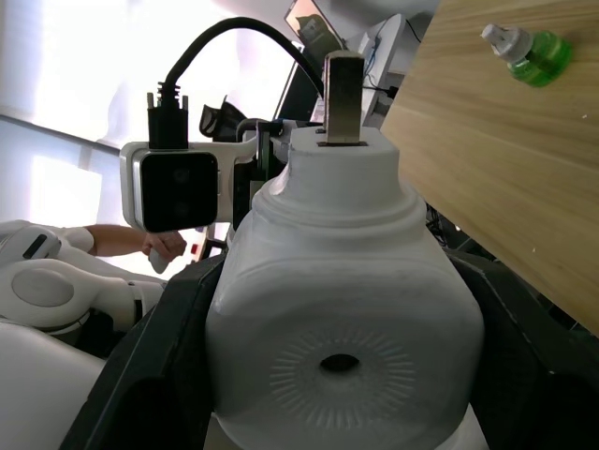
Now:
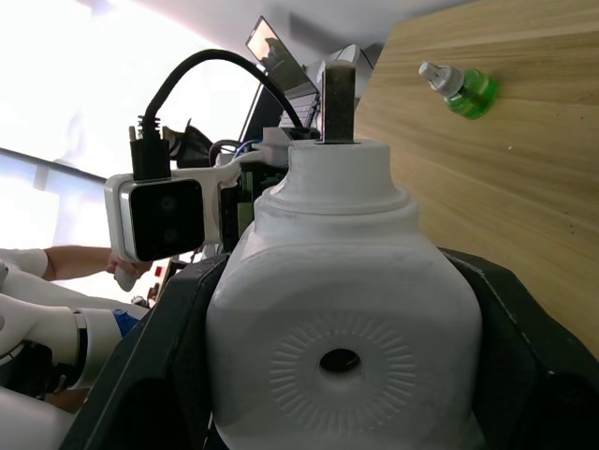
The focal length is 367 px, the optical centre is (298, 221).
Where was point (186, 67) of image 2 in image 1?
moved
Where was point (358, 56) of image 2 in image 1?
[404, 28]
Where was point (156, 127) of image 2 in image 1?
moved
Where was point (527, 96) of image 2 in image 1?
out of view
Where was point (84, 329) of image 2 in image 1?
[139, 300]
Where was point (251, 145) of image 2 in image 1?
moved
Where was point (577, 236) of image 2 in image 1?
out of view
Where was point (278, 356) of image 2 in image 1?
moved
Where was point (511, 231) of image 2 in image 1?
[584, 206]
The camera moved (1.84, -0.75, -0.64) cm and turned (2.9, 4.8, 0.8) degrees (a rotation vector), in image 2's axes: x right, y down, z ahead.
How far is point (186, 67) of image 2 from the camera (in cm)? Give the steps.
In image 1: it moved, so can't triangulate
Estimated depth ≈ 19.8 cm
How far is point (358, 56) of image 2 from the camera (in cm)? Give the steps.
In image 1: (404, 28)
Lens distortion: small
Corrected for the turn = (404, 28) rotated by (-2.9, -4.8, -0.8) degrees = (367, 53)
Parallax in x = 367 − 358 = 9 px, too small to triangulate
Estimated depth ≈ 89.7 cm
